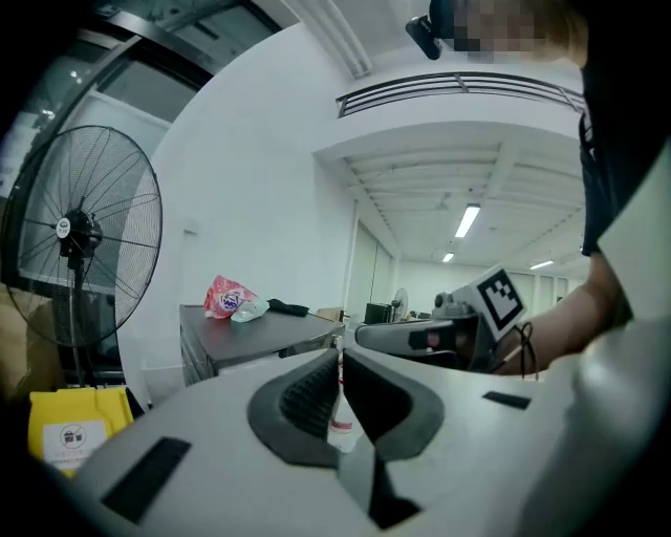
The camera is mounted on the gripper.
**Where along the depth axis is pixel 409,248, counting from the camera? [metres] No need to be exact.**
approx. 4.74 m

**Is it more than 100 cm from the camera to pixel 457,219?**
yep

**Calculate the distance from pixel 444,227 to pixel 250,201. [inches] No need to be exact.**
approx. 142 in

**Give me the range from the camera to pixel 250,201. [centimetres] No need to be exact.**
approx. 104 cm

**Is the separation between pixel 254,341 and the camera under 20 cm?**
nope

